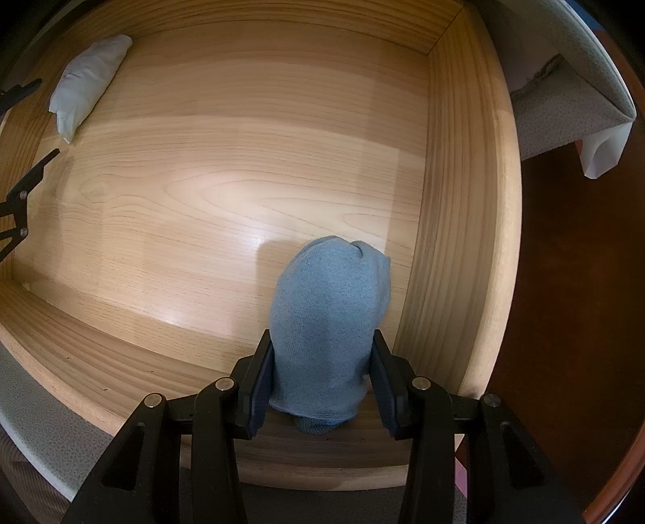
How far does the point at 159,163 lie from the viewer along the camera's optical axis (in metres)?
0.123

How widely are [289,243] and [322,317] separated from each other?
0.185 ft

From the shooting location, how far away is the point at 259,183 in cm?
13.2

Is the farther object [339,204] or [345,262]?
[339,204]

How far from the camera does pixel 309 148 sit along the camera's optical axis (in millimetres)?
133

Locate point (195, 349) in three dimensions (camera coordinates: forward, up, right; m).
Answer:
(0.137, -0.048, -0.077)

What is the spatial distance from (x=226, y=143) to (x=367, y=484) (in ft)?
0.629

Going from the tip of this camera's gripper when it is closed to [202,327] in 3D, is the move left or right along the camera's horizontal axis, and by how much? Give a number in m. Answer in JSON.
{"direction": "left", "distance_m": 0.072}

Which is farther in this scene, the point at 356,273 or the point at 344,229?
the point at 344,229

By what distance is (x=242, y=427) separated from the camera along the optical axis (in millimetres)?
64

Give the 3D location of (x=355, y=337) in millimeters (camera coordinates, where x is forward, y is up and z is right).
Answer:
(95, -26, 14)

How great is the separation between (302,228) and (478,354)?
107 millimetres

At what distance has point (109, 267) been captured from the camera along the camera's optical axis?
4.91 inches

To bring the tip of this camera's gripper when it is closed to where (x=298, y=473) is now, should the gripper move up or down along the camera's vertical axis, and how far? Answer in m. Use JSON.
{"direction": "down", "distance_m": 0.047}

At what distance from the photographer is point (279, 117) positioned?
0.425 feet

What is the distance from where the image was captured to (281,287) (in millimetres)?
101

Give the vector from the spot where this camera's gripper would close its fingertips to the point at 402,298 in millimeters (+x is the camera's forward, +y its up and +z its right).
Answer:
(18, 21, 50)

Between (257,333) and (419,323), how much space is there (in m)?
0.092

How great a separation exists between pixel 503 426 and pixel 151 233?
0.633 ft

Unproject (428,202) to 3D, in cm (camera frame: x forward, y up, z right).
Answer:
(13.6, 4.2, 6.5)

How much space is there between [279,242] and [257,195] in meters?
0.030

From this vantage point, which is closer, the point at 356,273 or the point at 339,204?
the point at 356,273

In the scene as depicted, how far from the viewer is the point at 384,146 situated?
0.452 feet

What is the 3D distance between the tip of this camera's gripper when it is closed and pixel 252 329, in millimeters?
41

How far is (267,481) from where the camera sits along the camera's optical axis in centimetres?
7.2
